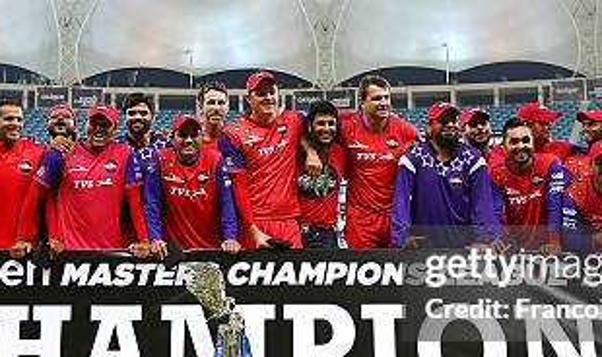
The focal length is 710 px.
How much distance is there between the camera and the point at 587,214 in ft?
18.6

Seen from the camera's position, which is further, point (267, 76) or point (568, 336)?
point (267, 76)

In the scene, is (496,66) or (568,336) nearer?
(568,336)

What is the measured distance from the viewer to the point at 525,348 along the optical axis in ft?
15.5

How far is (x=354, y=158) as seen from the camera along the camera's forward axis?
5.66 m

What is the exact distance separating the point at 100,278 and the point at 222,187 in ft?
3.62

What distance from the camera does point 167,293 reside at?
478 centimetres

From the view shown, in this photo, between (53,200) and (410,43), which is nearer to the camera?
(53,200)

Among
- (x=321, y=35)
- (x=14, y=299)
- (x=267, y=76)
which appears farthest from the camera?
(x=321, y=35)

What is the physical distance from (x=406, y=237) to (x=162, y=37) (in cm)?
3303

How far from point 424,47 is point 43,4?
1899 cm

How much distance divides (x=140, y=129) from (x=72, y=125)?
93 centimetres

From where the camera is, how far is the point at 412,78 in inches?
1519

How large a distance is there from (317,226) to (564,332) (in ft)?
6.46

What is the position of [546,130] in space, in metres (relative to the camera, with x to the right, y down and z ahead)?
(2.28, -0.44, 6.59)

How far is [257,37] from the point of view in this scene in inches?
1411

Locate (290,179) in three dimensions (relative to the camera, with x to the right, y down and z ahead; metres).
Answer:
(-0.08, 0.01, 5.54)

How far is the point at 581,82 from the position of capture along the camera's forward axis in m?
33.1

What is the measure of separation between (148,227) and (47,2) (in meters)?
31.4

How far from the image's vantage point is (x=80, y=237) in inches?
219

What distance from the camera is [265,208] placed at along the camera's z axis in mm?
5476

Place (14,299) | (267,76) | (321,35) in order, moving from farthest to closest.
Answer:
(321,35) → (267,76) → (14,299)

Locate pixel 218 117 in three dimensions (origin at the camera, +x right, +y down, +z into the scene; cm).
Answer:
(-74, -55, 636)
